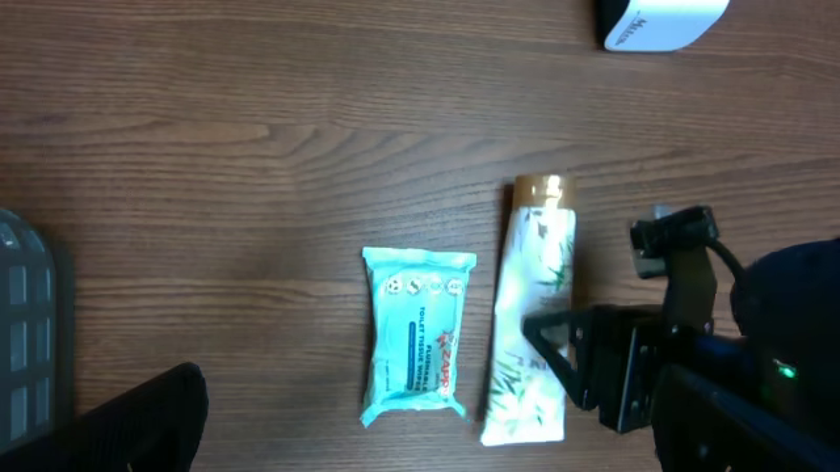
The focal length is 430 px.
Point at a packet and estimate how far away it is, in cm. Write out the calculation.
Location: (418, 277)
Edge pixels: (418, 410), (419, 250)
Size in the image = √((419 − 418)² + (410 − 250)²) = 160 px
Real size ≈ 11.8 cm
Distance = focal length × real size / size in the image = 430 × 11.8 / 160 = 31.7 cm
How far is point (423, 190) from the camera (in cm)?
35.1
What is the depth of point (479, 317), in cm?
34.9
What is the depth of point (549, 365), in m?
0.295
